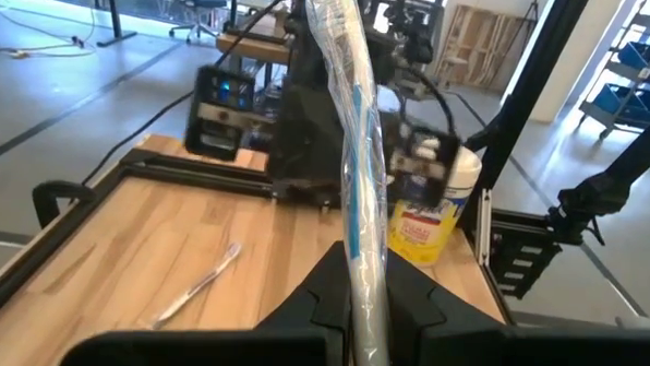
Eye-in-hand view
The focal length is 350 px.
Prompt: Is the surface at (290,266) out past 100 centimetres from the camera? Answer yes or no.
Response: no

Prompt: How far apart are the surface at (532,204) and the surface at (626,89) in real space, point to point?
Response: 258 centimetres

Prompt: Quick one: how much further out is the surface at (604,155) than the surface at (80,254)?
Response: 337 centimetres

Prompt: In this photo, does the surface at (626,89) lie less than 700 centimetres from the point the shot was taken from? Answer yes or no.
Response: yes

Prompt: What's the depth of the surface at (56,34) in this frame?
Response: 403 centimetres

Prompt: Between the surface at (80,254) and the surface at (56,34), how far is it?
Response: 476 centimetres

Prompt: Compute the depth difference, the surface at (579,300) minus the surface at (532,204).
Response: -78 centimetres

